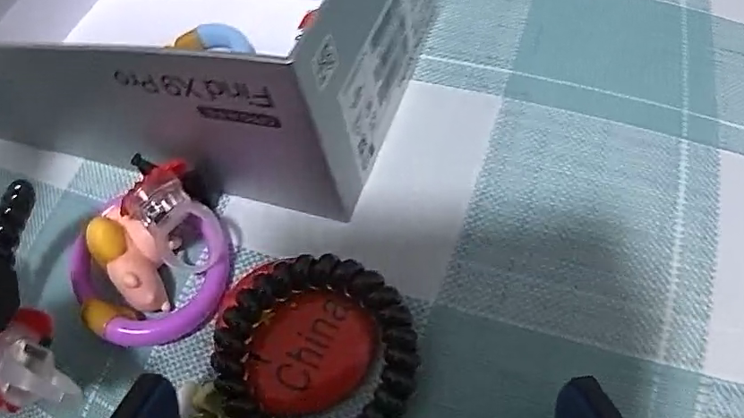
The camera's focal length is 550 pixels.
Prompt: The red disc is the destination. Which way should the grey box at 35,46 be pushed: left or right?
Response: right

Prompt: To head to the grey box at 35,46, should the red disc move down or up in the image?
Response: up

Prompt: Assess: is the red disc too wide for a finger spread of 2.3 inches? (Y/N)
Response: N

